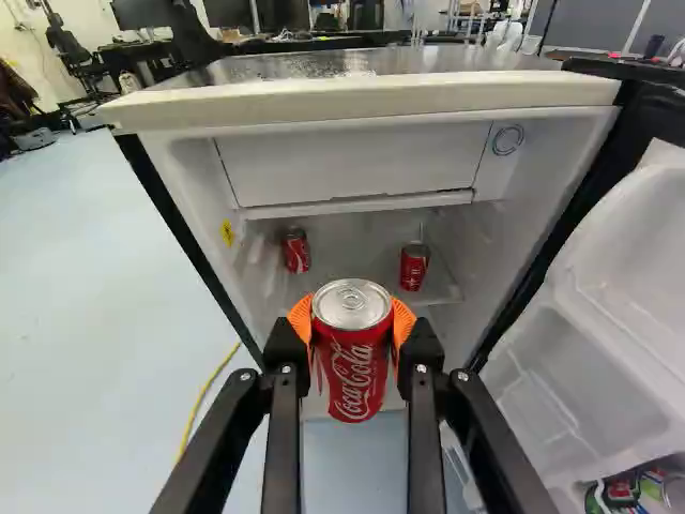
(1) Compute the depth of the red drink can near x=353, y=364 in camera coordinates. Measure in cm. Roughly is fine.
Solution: 17 centimeters
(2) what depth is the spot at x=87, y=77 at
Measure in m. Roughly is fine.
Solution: 3.90 meters
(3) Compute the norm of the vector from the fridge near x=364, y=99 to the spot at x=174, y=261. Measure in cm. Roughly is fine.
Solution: 137 centimeters
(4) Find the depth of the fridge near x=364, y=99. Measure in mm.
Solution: 201 millimeters
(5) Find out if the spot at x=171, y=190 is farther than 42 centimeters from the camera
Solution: no
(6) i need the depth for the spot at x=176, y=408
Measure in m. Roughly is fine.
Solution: 0.76 meters
